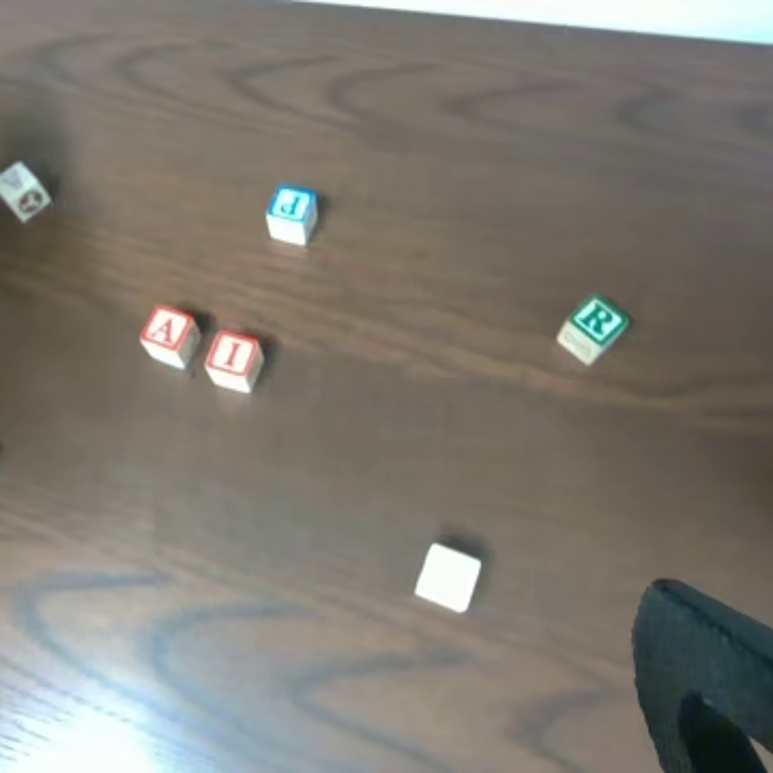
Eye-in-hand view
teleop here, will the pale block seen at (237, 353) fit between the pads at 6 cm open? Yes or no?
yes
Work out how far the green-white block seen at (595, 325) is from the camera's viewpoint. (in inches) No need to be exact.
18 in, roughly.
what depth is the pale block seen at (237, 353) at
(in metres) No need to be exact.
0.49 m from the camera.
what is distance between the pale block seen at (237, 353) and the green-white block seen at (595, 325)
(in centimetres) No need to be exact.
My estimate is 24 cm.
